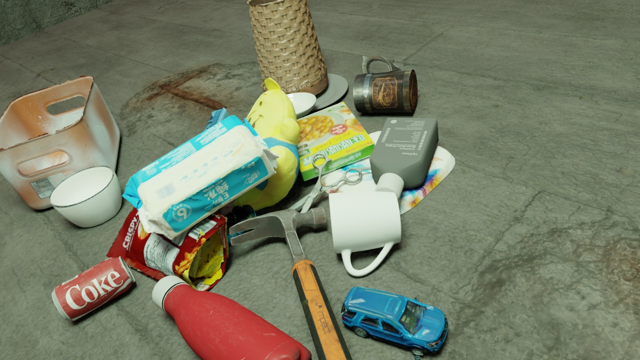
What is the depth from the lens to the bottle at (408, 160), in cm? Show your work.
Opposite edges: (400, 117), (400, 194)
Real size across the view ~ 11.6 cm
Apparent size = 194 - 117 = 77 px
Focal length ~ 460 px
Depth = focal length * real size / apparent size = 460 * 11.6 / 77 = 69.3 cm
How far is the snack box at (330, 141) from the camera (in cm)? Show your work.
Opposite edges: (299, 170), (373, 142)
Real size across the view ~ 14.0 cm
Apparent size = sqrt((373 - 299)**2 + (170 - 142)**2) = 79 px
Depth = focal length * real size / apparent size = 460 * 14.0 / 79 = 81.5 cm
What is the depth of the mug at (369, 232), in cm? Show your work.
Opposite edges: (363, 191), (363, 276)
Real size across the view ~ 11.3 cm
Apparent size = 276 - 191 = 85 px
Depth = focal length * real size / apparent size = 460 * 11.3 / 85 = 61.2 cm
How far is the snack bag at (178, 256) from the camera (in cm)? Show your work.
Opposite edges: (118, 233), (227, 259)
Real size across the view ~ 16.5 cm
Apparent size = sqrt((227 - 118)**2 + (259 - 233)**2) = 112 px
Depth = focal length * real size / apparent size = 460 * 16.5 / 112 = 67.8 cm
